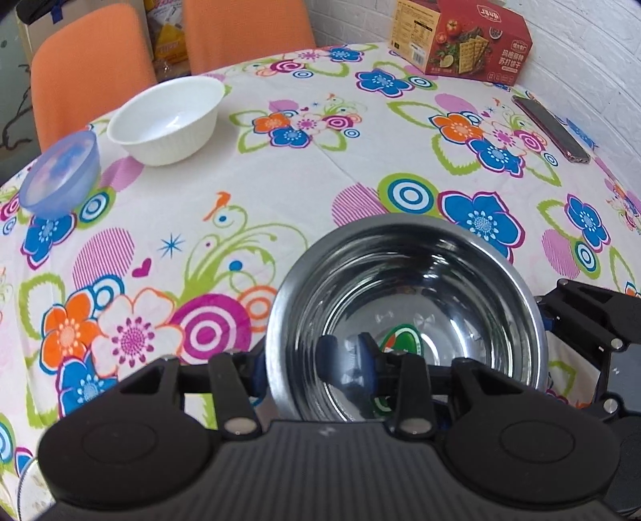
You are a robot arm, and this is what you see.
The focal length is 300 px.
Input: Let me know the depth of the point at 206,85.
[1] 16 cm [2] 23 cm [3] 11 cm
Output: [2] 23 cm
Input: What is the range offset of the point at 419,89 behind the point at 381,301?
[1] 17 cm [2] 36 cm [3] 8 cm
Output: [1] 17 cm
Input: Out of the point at 353,124 and the point at 214,176, which one is the farther away?
[1] the point at 214,176 [2] the point at 353,124
Output: [2] the point at 353,124
